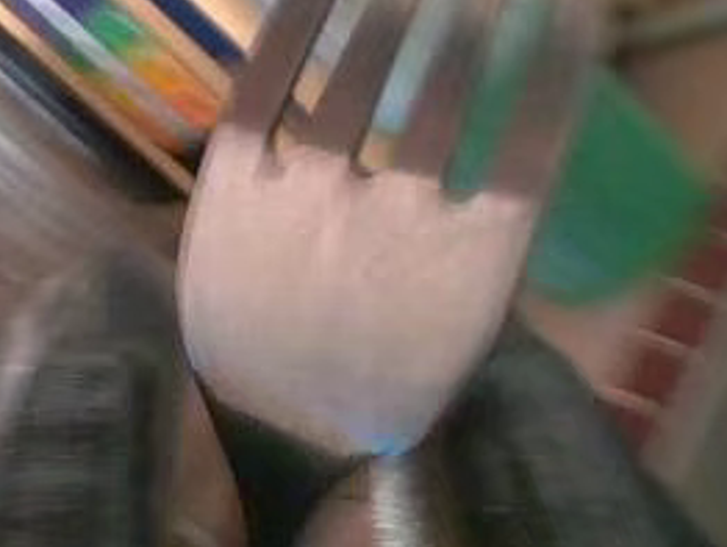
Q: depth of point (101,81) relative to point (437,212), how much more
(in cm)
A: 34.0 cm
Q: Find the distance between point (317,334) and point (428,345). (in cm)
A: 0.7 cm
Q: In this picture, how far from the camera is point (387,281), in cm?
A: 7.5 cm
